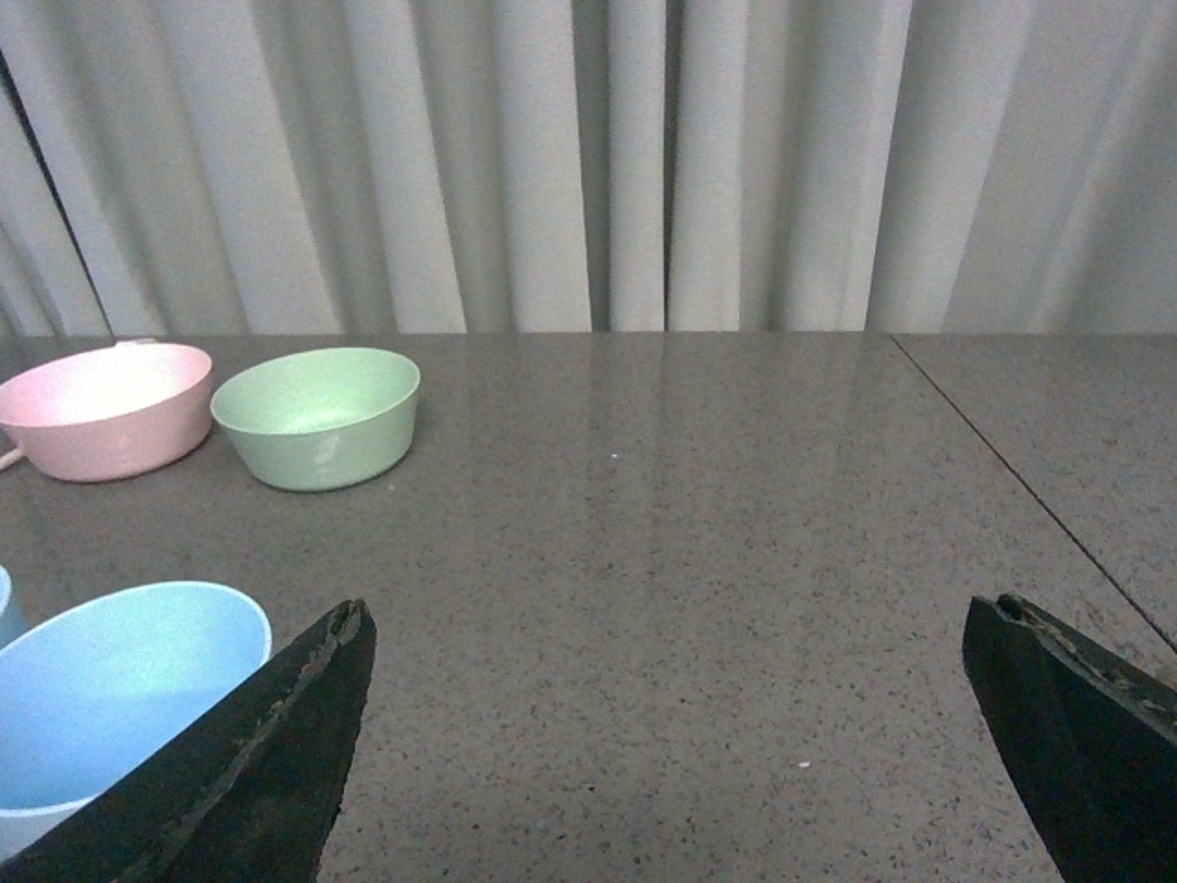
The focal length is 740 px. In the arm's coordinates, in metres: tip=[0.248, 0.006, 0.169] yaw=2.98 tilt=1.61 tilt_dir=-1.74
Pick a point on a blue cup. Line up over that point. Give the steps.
Blue cup: at (107, 679)
Spot straight below the gripper: below the image
Error right in the image ≈ -0.158 m
Error up in the image ≈ 0.085 m
Image right, in the arm's axes = (cos(yaw), sin(yaw)) = (cos(2.98), sin(2.98)) = (-0.987, 0.161)
Image up, in the arm's axes = (-sin(yaw), cos(yaw)) = (-0.161, -0.987)
Move = error right * image right + error up * image up = -0.158 * (-0.987, 0.161) + 0.085 * (-0.161, -0.987) = (0.142, -0.109) m
Goal = tip + move = (0.248, 0.006) + (0.142, -0.109) = (0.390, -0.103) m
Distance to move = sqrt(0.142^2 + (-0.109)^2) = 0.179 m
Lined up before moving (within 0.02 m)? 0.179 >= 0.02, so no
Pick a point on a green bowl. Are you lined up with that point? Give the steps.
Green bowl: at (344, 442)
Spot straight below the gripper: below the image
Error right in the image ≈ -0.142 m
Error up in the image ≈ 0.271 m
Image right, in the arm's axes = (cos(yaw), sin(yaw)) = (cos(2.98), sin(2.98)) = (-0.987, 0.161)
Image up, in the arm's axes = (-sin(yaw), cos(yaw)) = (-0.161, -0.987)
Move = error right * image right + error up * image up = -0.142 * (-0.987, 0.161) + 0.271 * (-0.161, -0.987) = (0.097, -0.290) m
Goal = tip + move = (0.248, 0.006) + (0.097, -0.290) = (0.345, -0.284) m
Distance to move = sqrt(0.097^2 + (-0.290)^2) = 0.306 m
Lined up (within 0.02 m)? 0.306 >= 0.02, so no
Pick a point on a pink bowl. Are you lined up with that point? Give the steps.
Pink bowl: at (140, 431)
Spot straight below the gripper: below the image
Error right in the image ≈ -0.265 m
Error up in the image ≈ 0.291 m
Image right, in the arm's axes = (cos(yaw), sin(yaw)) = (cos(2.98), sin(2.98)) = (-0.987, 0.161)
Image up, in the arm's axes = (-sin(yaw), cos(yaw)) = (-0.161, -0.987)
Move = error right * image right + error up * image up = -0.265 * (-0.987, 0.161) + 0.291 * (-0.161, -0.987) = (0.215, -0.330) m
Goal = tip + move = (0.248, 0.006) + (0.215, -0.330) = (0.463, -0.324) m
Distance to move = sqrt(0.215^2 + (-0.330)^2) = 0.394 m
Lined up (within 0.02 m)? 0.394 >= 0.02, so no
